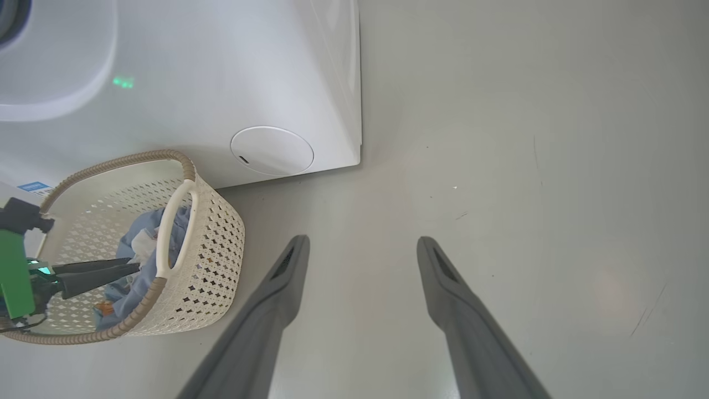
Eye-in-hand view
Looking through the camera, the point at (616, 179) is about 29.8 cm away.
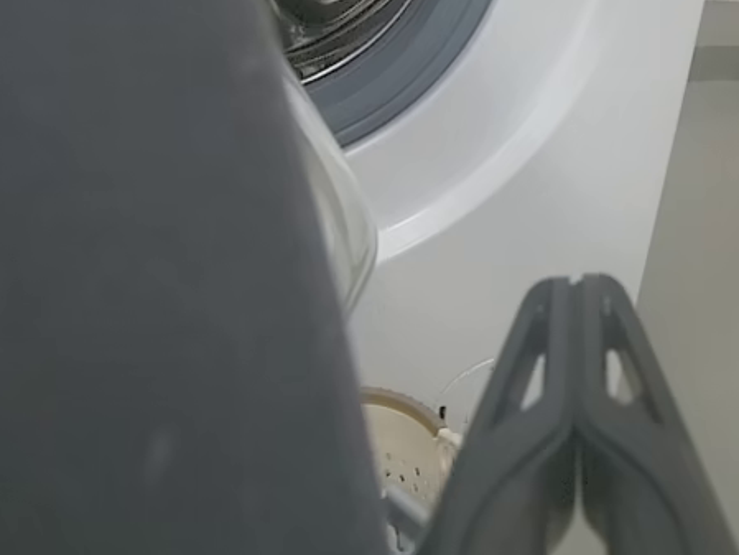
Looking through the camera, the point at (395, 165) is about 51.3 cm away.
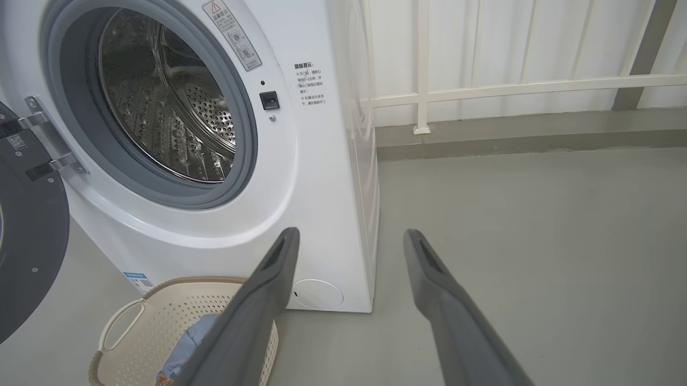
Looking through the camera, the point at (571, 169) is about 87.8 cm away.
